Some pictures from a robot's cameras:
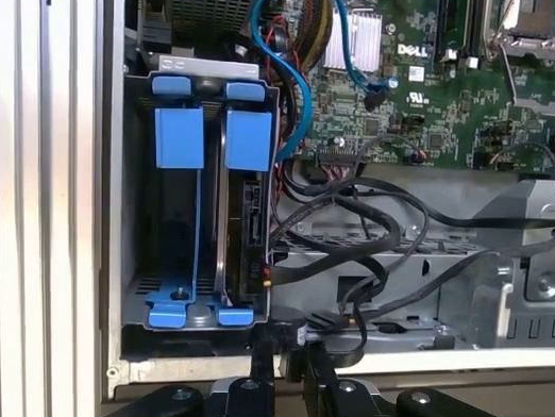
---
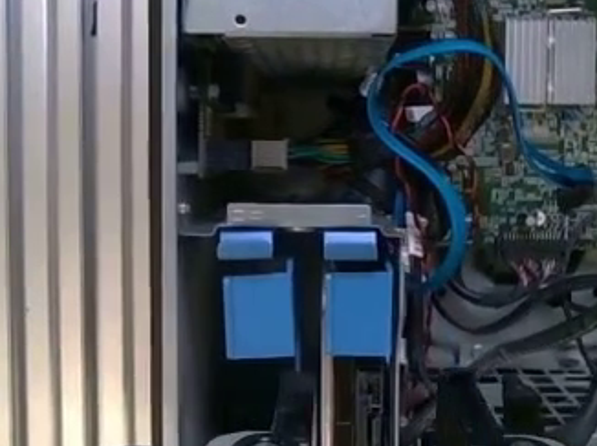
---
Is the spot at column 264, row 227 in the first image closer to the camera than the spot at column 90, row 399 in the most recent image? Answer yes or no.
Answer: yes
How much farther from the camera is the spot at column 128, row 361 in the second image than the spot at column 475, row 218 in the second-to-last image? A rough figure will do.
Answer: 2 inches
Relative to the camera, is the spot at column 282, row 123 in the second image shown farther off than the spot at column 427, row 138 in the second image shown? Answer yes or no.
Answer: yes
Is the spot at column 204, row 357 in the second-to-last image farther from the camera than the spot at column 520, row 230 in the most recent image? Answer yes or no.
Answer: no
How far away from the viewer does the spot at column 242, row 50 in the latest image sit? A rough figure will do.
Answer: approximately 9 inches
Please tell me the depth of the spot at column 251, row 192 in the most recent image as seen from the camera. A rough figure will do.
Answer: approximately 11 inches
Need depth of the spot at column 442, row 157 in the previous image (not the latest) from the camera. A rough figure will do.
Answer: approximately 15 inches
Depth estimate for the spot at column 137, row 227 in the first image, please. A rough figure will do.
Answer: approximately 11 inches
